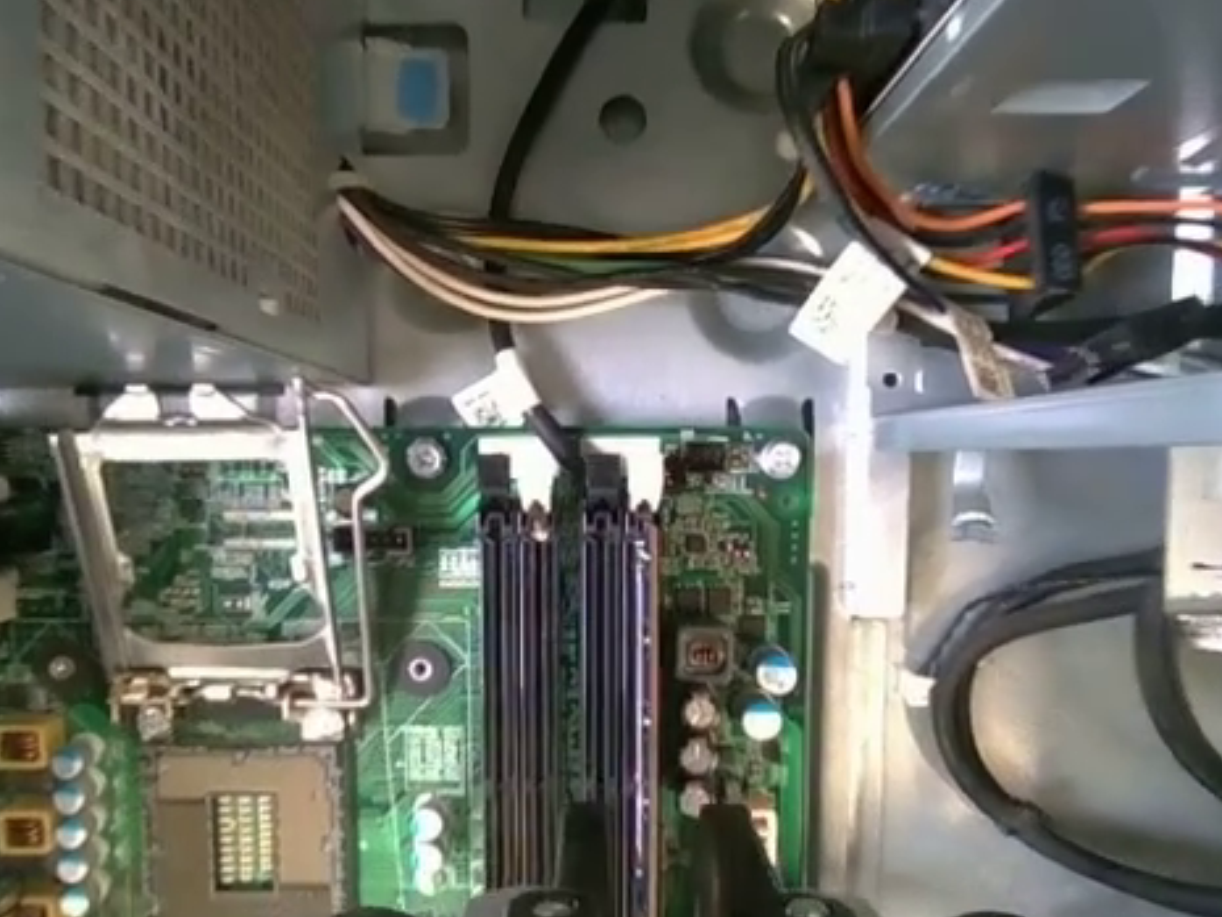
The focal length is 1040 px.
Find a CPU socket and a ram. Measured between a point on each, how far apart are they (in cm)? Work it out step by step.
CPU socket: pixel (229, 831), depth ≈ 21.6 cm
Ram: pixel (647, 700), depth ≈ 20.0 cm
Gap across the image ≈ 9.1 cm
Depth gap = 21.6 − 20.0 = 1.6 cm
Total distance = √(gap across the image² + depth gap²) = √(9.1² + 1.6²) = 9.2 cm
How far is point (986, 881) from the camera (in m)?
0.235
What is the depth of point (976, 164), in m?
0.181
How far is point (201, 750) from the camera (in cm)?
21.3
